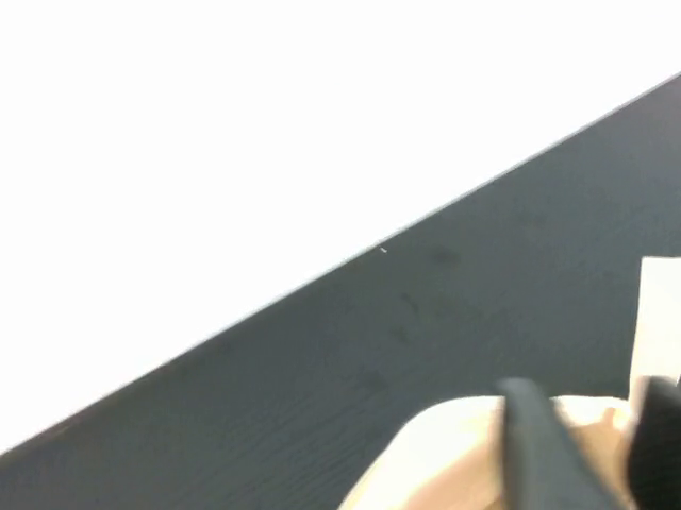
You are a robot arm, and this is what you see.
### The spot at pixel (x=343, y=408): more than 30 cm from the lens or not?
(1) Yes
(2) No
1

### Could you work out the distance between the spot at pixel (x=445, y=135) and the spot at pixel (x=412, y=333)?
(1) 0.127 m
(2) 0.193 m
2

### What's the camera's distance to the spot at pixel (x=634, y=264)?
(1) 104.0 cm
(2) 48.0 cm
2

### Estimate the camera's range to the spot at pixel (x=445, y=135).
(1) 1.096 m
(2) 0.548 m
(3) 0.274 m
2

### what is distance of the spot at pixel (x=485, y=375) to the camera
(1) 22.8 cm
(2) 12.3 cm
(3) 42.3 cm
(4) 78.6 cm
3

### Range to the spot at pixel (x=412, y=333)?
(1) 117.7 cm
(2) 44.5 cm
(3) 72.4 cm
2

